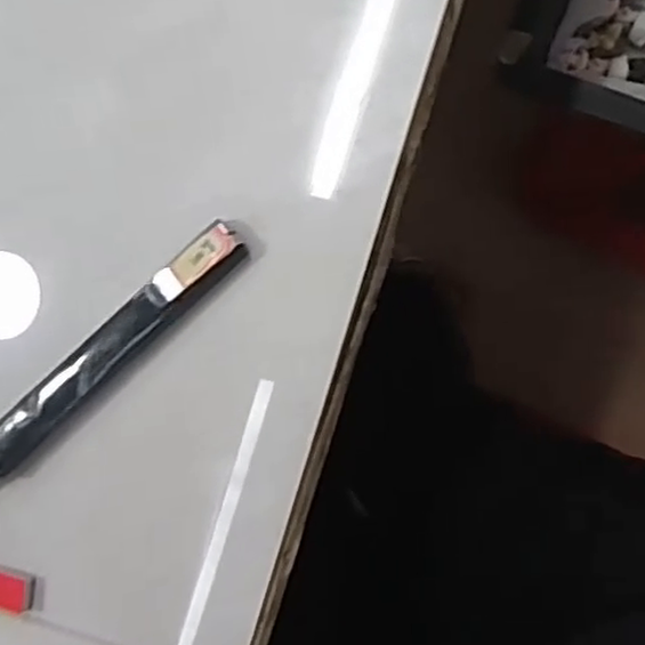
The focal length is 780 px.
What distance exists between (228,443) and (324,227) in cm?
8.3

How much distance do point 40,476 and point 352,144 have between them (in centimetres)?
16.3

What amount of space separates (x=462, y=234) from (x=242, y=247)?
0.641 metres

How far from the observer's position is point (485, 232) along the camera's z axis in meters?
0.878

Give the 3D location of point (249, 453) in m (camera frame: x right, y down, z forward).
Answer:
(-0.025, 0.046, 0.275)

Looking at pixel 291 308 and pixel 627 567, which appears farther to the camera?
pixel 627 567

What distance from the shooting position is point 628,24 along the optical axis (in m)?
0.468

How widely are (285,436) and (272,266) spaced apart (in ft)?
0.192

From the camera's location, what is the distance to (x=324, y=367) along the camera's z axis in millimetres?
267

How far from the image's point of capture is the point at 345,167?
262 mm

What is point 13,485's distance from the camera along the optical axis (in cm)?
29.3

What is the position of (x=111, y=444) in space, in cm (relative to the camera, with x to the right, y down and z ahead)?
(-7.4, 4.4, 28.5)

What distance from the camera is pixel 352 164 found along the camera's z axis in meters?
0.261

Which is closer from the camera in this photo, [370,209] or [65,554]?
[370,209]

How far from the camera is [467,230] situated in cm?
87.8

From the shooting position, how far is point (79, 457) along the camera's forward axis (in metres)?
0.288

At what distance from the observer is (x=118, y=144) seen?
29.2cm

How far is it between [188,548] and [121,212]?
12.3 centimetres

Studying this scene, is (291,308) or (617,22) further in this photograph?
(617,22)

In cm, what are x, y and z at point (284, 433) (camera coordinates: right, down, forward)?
(-1.2, 3.8, 27.0)

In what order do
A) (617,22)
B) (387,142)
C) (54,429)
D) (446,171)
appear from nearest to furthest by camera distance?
1. (387,142)
2. (54,429)
3. (617,22)
4. (446,171)

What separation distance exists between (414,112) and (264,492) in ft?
0.459

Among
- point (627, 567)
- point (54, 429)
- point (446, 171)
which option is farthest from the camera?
point (446, 171)
